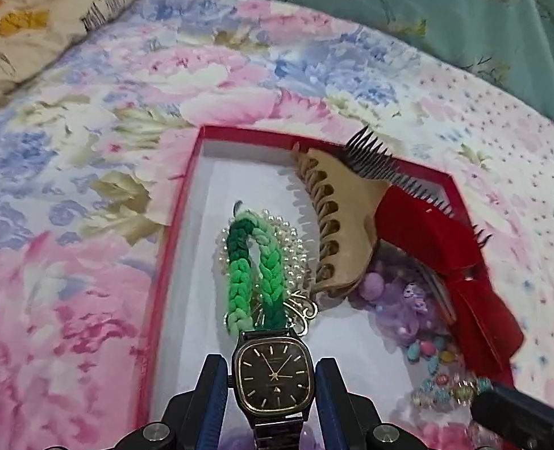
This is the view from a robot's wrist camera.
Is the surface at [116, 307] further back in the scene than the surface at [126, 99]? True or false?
false
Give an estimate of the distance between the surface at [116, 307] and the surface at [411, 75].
0.436m
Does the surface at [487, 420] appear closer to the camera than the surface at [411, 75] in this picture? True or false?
true
